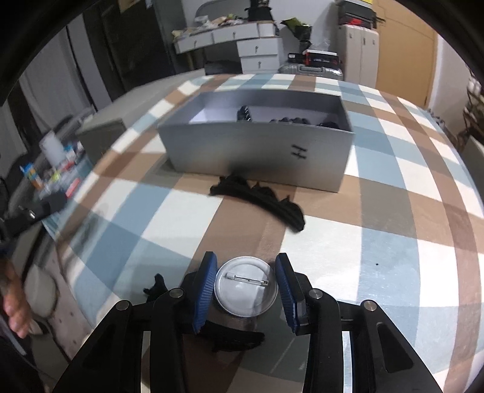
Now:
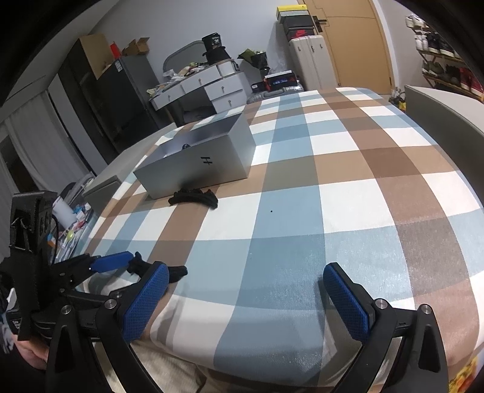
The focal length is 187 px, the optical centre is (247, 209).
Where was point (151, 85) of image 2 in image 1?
[178, 27]
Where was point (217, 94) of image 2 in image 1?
[248, 52]
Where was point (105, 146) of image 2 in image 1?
[112, 80]
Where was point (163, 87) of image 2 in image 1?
[191, 32]
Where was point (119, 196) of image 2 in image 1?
[120, 148]
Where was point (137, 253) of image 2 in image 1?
[158, 277]
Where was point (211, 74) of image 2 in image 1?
[248, 31]
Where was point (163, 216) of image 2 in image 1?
[200, 212]
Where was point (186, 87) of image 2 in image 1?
[217, 37]
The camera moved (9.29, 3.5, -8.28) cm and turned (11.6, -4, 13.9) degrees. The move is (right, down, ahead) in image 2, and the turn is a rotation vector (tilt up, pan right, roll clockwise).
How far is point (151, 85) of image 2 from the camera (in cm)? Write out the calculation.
In image 1: (178, 27)
Lens distortion: too large to triangulate
Depth by eye ≈ 162.3 cm
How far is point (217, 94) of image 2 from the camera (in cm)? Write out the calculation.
In image 1: (248, 52)
Lens distortion: too large to triangulate
Depth by eye ≈ 146.9 cm
